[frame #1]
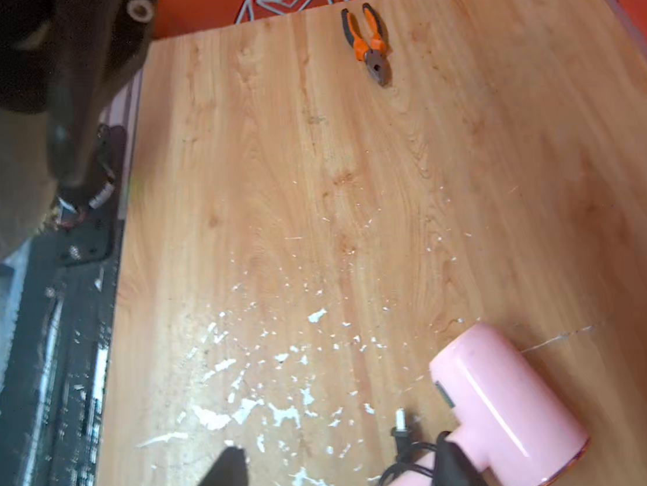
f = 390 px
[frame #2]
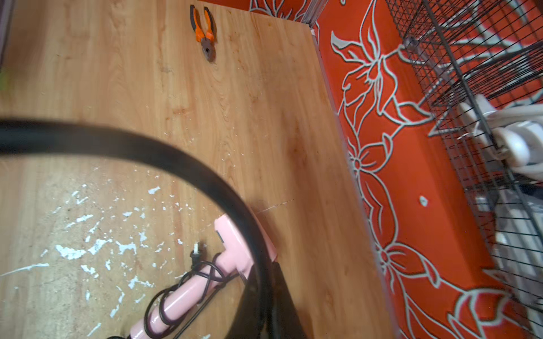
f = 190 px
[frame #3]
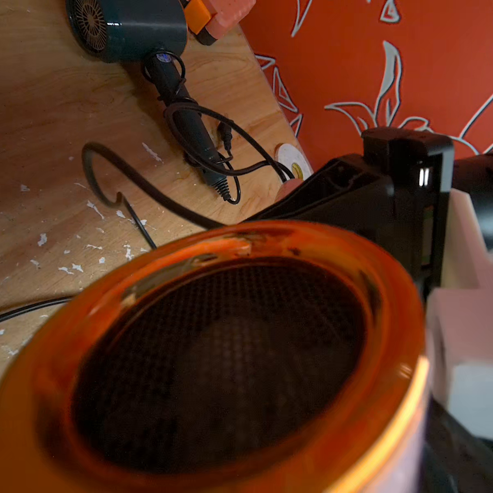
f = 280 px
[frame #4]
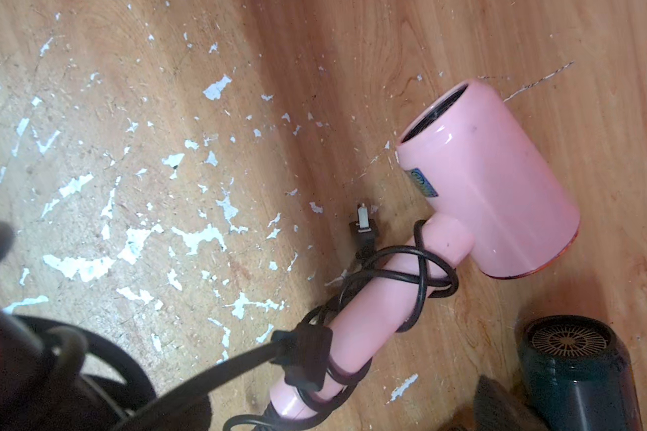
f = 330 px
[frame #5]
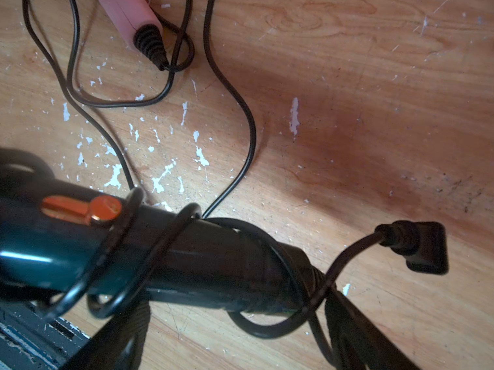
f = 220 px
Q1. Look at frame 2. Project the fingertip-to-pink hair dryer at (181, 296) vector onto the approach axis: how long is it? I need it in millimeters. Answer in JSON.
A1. {"result_mm": 113}

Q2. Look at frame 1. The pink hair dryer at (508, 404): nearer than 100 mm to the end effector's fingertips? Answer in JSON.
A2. {"result": false}

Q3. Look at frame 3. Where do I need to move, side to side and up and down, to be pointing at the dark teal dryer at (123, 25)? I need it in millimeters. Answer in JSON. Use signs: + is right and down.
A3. {"right_mm": -152, "down_mm": -145}

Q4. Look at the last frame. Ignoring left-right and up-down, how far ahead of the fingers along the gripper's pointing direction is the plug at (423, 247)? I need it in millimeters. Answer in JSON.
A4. {"result_mm": 18}

